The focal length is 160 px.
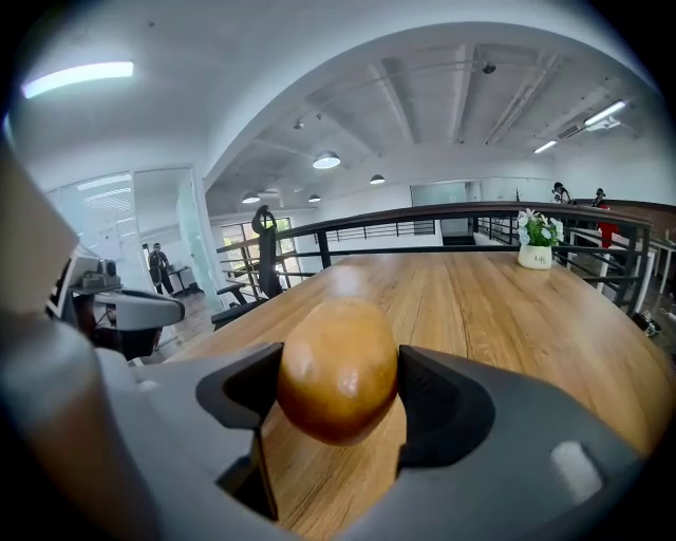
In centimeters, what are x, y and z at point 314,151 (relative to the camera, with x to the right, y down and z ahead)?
(-82.3, -368.8, 432.4)

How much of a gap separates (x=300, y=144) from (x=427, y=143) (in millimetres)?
4151

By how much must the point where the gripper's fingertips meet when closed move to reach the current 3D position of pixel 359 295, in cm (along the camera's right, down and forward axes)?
(6.1, 2.2, 33.2)

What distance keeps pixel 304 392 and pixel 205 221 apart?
115.26 inches

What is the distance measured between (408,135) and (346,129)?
2.014 meters

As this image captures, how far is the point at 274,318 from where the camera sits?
0.386 meters

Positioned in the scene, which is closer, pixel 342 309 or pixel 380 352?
pixel 380 352

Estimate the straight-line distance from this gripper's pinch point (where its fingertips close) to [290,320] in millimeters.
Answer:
294

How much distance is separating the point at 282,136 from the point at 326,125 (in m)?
1.170

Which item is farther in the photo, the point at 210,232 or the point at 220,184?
the point at 220,184

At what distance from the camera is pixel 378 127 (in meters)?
3.509

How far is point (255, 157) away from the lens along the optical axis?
146.92 inches

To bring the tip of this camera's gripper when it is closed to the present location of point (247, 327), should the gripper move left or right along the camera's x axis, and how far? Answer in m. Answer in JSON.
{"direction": "left", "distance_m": 0.231}

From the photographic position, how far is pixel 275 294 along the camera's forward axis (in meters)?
0.946

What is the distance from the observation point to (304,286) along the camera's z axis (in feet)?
1.886

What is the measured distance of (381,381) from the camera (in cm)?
6.5

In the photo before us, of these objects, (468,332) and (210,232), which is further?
(210,232)

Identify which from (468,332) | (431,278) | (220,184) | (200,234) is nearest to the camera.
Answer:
(468,332)

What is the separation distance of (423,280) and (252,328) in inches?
19.38

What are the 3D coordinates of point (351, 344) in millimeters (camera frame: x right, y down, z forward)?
(5, 36, 71)

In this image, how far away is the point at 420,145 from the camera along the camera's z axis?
14.081ft

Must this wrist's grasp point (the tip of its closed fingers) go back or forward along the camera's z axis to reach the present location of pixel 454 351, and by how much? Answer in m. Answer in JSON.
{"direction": "forward", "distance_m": 0.091}

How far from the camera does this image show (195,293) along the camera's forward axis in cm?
355.5

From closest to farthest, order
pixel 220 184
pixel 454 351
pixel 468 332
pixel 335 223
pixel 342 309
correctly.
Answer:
pixel 342 309, pixel 454 351, pixel 468 332, pixel 335 223, pixel 220 184

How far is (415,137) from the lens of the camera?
13.003 feet

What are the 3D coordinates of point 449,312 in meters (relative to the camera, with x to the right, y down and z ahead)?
(0.228, 0.092, 0.289)

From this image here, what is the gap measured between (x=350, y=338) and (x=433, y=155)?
6.510 metres
